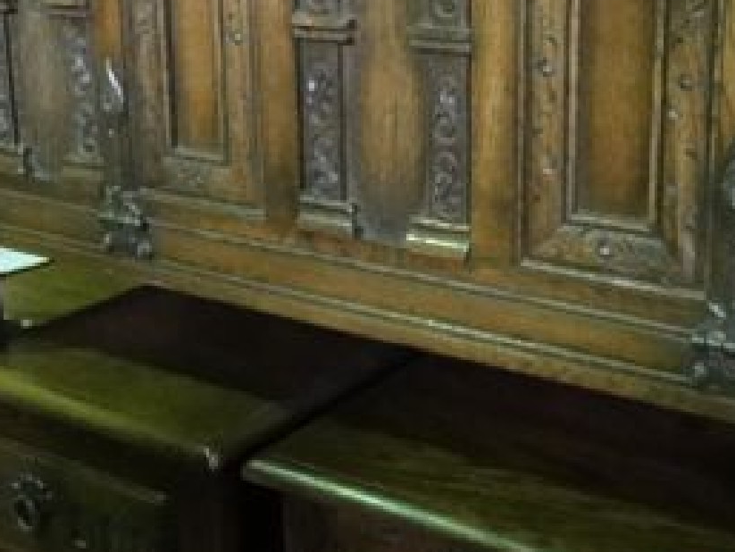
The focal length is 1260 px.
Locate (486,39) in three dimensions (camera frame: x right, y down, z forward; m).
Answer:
(0.08, -0.17, 0.88)

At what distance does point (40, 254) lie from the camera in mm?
1211

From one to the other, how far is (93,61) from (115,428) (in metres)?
0.33

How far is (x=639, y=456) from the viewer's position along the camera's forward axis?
42.1 inches

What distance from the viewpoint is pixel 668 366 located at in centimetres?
87

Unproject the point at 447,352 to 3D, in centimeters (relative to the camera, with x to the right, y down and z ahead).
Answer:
(6, 6, 97)

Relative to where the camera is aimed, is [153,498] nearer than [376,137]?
No

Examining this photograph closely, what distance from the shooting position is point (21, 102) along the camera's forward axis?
1.18m

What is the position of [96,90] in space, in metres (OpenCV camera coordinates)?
(-0.24, -0.16, 1.12)

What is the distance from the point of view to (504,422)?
114cm

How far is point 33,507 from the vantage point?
126 centimetres

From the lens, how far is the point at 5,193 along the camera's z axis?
1.22m

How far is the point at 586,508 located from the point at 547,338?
16 cm

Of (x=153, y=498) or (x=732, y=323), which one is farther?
(x=153, y=498)

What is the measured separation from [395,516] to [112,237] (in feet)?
1.19

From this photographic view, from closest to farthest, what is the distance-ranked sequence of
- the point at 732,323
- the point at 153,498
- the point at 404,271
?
1. the point at 732,323
2. the point at 404,271
3. the point at 153,498

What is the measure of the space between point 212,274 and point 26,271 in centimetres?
55

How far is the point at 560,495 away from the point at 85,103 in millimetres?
540

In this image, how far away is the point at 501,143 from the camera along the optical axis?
90cm

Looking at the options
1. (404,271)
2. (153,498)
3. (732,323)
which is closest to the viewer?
(732,323)

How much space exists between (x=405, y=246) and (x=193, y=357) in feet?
1.32

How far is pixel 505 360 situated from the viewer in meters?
0.94

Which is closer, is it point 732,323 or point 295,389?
point 732,323
